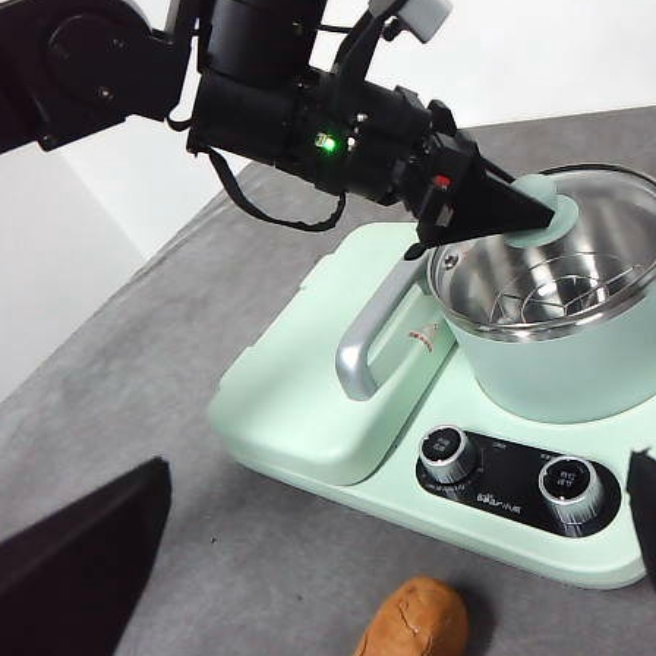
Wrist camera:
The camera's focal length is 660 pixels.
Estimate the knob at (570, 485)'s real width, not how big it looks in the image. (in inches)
1.2 inches
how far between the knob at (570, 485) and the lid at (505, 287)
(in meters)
0.147 meters
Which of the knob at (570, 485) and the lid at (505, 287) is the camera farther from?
the lid
